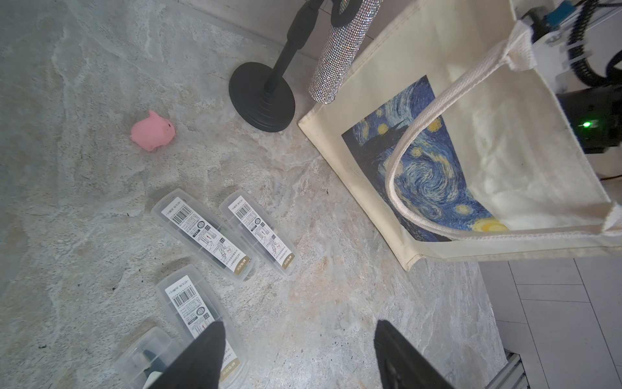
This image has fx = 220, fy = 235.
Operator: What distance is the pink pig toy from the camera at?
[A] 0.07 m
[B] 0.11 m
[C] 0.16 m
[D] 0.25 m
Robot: D
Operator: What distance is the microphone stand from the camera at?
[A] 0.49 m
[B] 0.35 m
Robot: B
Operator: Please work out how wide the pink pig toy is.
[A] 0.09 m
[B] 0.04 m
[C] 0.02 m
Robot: B
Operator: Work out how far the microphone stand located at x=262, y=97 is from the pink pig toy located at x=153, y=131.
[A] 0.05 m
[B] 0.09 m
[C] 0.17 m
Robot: C
